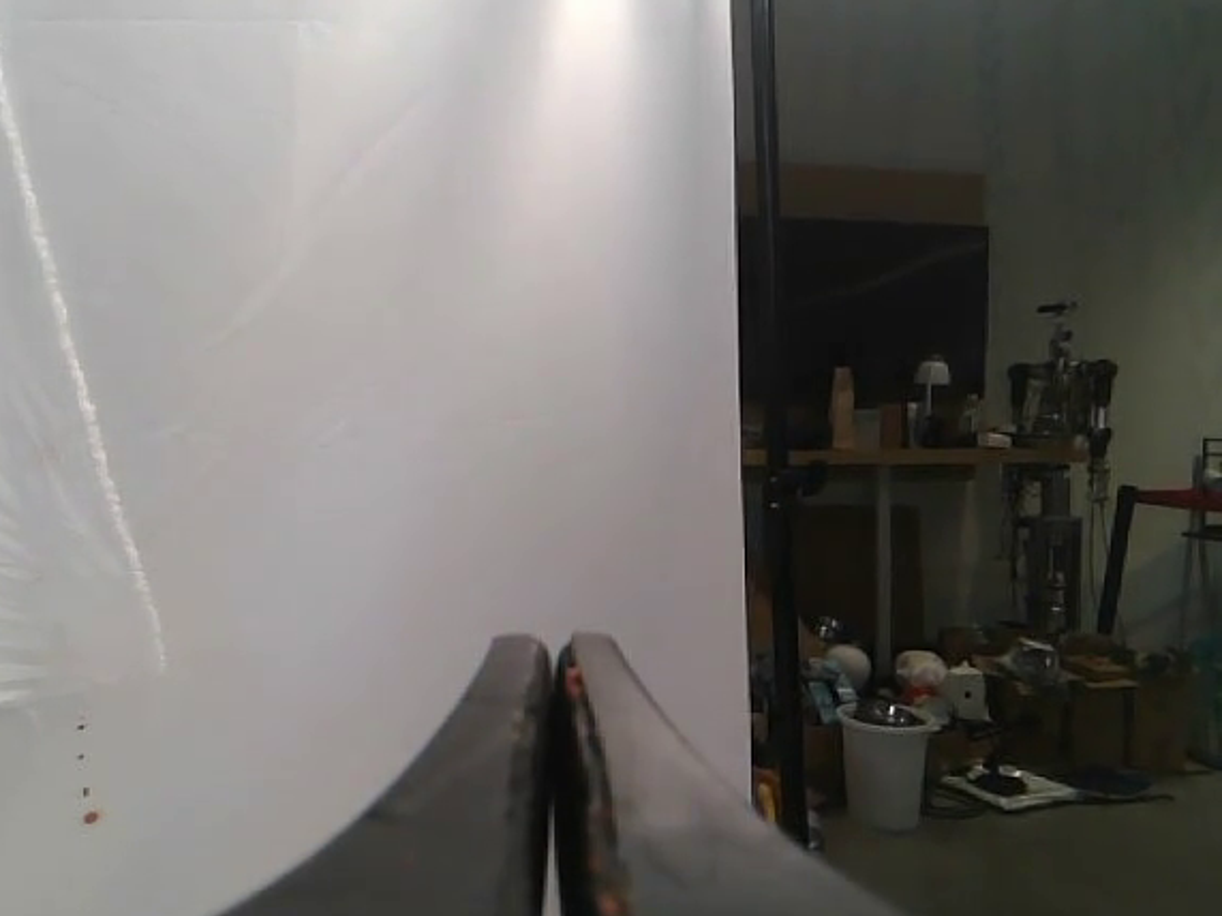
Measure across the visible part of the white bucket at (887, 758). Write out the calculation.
Physical size: about 28.3 cm
Edges: (880, 828), (887, 725)
Size in the image = sqrt((887 - 880)^2 + (828 - 725)^2) = 103 px
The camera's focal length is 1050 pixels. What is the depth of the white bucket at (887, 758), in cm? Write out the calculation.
Depth = focal length * physical size / size in the image = 1050 * 28.3 / 103 = 288.5 cm
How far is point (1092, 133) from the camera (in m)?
3.56
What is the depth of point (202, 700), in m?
0.70
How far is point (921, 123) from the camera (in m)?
3.48
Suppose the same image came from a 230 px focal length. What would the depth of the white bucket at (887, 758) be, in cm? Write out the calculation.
Depth = focal length * physical size / size in the image = 230 * 28.3 / 103 = 63.2 cm
